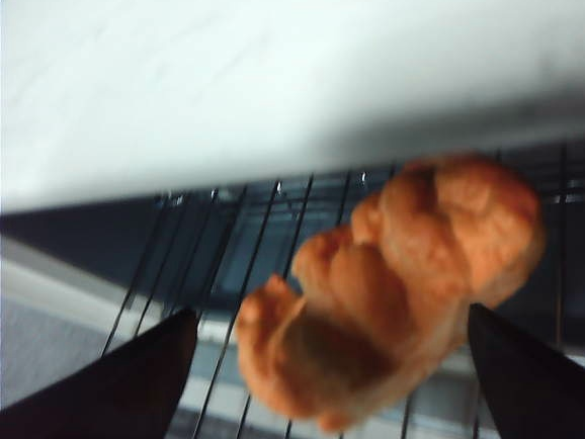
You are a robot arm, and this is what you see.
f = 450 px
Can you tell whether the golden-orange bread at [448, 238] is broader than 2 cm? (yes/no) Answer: yes
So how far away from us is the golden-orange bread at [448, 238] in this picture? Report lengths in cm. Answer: about 12 cm
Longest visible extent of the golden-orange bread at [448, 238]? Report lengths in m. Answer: about 0.10 m
